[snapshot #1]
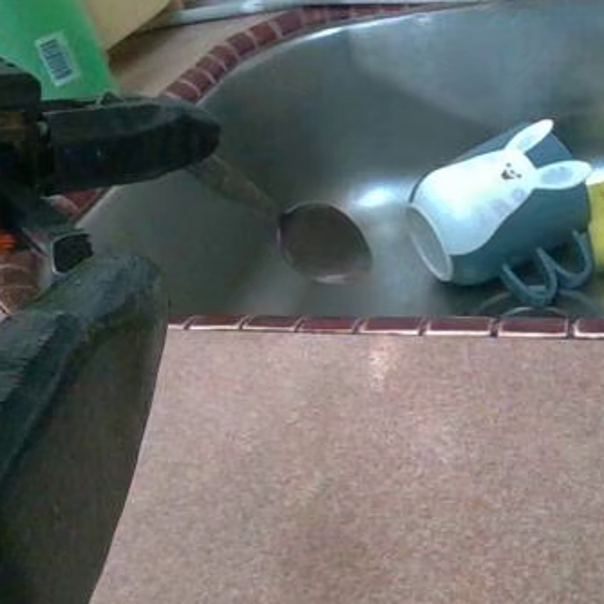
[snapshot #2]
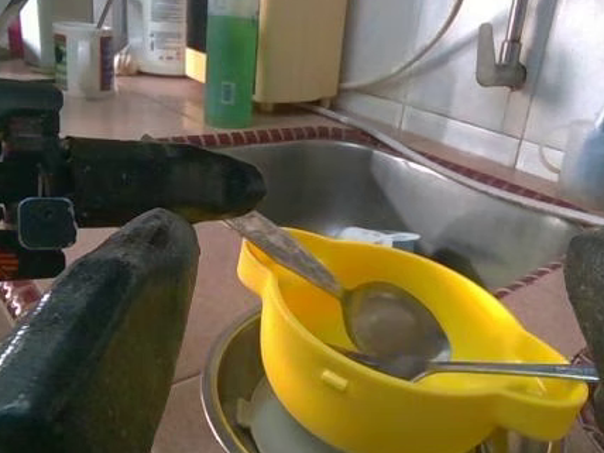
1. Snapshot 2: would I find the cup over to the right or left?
left
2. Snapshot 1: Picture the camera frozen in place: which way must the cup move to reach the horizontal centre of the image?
left
